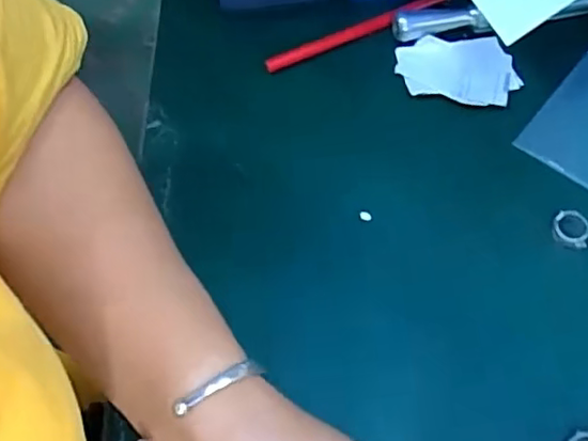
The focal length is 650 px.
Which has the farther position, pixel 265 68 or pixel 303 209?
pixel 265 68

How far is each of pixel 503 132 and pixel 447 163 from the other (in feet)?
0.146

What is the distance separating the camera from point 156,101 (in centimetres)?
45.1

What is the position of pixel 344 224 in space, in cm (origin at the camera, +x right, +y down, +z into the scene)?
(3.1, 0.2, 39.6)

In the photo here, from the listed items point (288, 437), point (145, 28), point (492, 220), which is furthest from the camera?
point (145, 28)

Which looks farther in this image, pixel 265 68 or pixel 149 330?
pixel 265 68

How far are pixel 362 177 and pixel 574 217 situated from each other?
0.130 m

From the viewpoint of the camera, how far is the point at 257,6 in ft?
1.595

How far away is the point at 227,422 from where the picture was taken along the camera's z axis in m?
0.244

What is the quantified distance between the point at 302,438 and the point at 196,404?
0.041 m

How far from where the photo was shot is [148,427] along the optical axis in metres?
0.268

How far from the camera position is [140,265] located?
27.4cm

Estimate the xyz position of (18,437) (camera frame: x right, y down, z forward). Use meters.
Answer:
(-0.079, 0.062, 0.196)

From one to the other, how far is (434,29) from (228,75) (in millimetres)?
153

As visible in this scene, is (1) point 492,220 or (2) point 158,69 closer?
(1) point 492,220

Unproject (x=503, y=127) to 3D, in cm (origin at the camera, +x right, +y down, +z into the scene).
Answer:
(14.0, -6.2, 42.0)

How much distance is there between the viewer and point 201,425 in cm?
24.5

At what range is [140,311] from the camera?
265 millimetres

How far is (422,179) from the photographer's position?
40.8 centimetres

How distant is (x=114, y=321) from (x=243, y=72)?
9.44 inches

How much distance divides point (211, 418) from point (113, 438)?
11.0 centimetres

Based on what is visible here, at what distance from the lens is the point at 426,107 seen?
1.430 feet

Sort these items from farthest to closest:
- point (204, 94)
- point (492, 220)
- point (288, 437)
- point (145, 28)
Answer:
point (145, 28) > point (204, 94) > point (492, 220) > point (288, 437)
